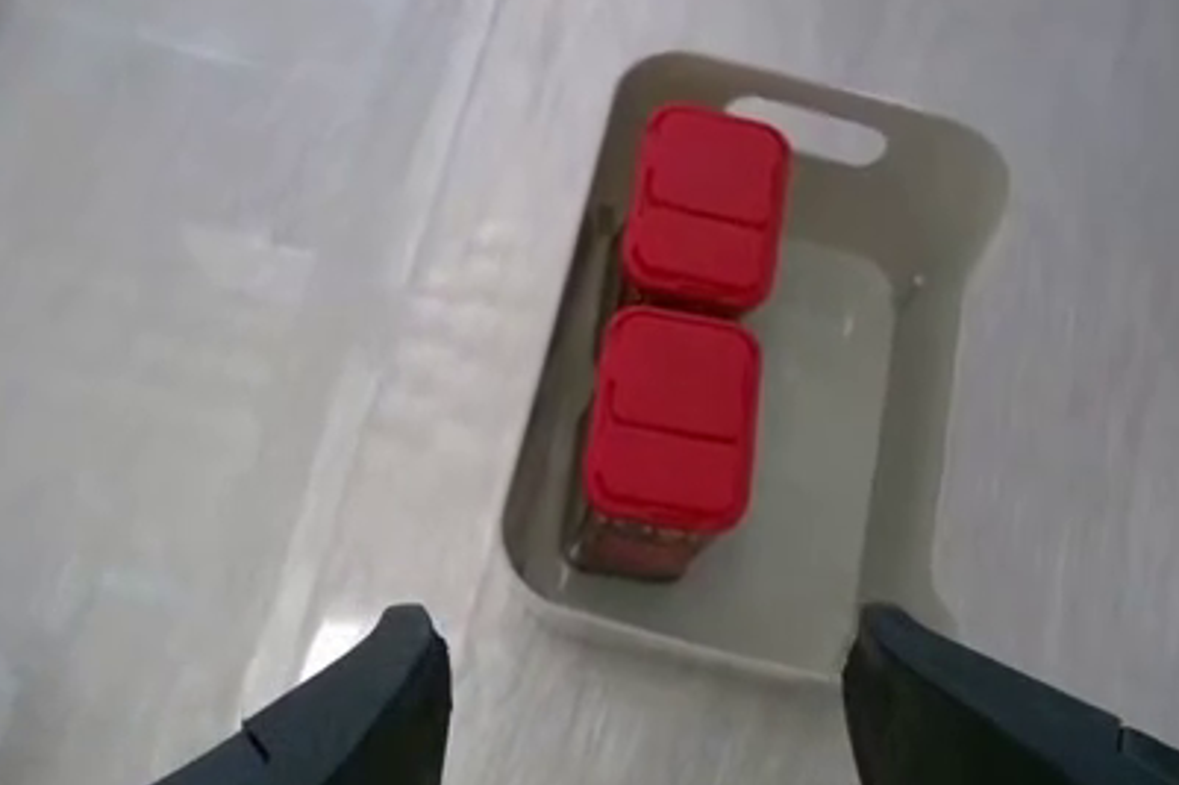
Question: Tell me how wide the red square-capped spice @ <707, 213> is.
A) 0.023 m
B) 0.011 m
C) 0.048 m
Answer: C

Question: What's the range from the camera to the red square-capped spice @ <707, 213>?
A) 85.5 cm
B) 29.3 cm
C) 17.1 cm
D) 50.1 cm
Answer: B

